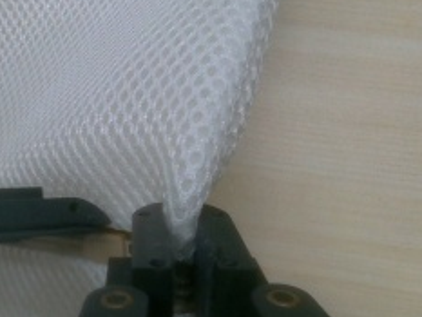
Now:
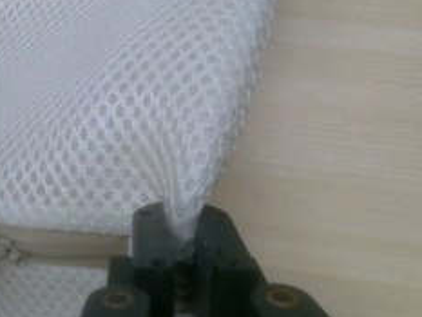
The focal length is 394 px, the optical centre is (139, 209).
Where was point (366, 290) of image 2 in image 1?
[352, 290]
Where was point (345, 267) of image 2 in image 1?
[331, 267]
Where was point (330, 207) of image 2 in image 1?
[318, 209]
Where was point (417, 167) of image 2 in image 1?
[403, 171]
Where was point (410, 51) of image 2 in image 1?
[397, 58]
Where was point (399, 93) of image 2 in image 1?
[386, 98]
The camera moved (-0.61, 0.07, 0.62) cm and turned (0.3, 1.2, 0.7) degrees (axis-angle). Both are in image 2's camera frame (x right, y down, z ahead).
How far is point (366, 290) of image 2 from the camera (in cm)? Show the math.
In image 1: (352, 290)
Lens distortion: small
Corrected for the turn = (352, 290) rotated by (-0.3, -1.2, -0.7) degrees = (343, 289)
Shift in x = 343 − 366 = -23 px
Pixels from centre = 343 − 139 = 204 px
Depth = (focal length × move right − pixels from centre × move ahead) / shift = (394 × (-0.61) − 204 × 0.62) / (-23) = (-240.34 − 126.48) / (-23) = -366.82 / (-23) = 15.9 cm
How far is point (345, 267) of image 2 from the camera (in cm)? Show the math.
In image 1: (331, 267)
Lens distortion: small
Corrected for the turn = (331, 267) rotated by (-0.3, -1.2, -0.7) degrees = (322, 266)
Shift in x = 322 − 345 = -23 px
Pixels from centre = 322 − 139 = 183 px
Depth = (focal length × move right − pixels from centre × move ahead) / shift = (394 × (-0.61) − 183 × 0.62) / (-23) = (-240.34 − 113.46) / (-23) = -353.8 / (-23) = 15.4 cm
